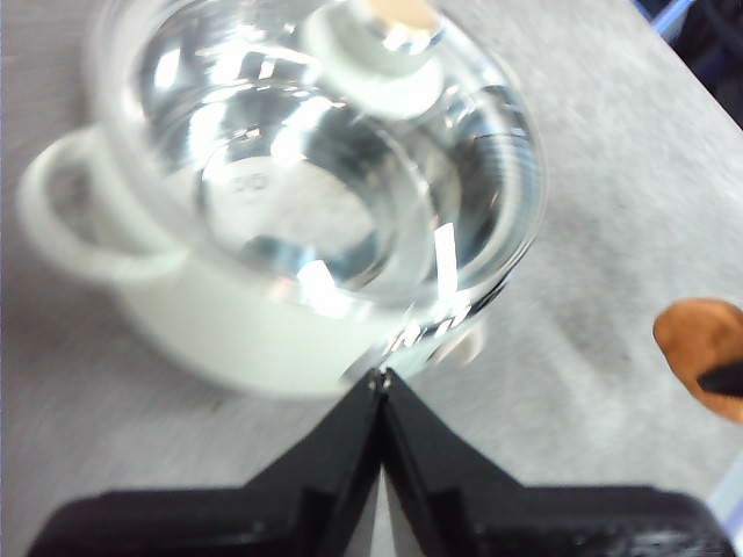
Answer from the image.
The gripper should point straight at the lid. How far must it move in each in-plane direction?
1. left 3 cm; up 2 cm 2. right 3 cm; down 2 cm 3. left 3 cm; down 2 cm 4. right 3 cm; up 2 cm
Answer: 1
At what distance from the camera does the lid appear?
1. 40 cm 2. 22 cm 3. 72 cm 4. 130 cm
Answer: 1
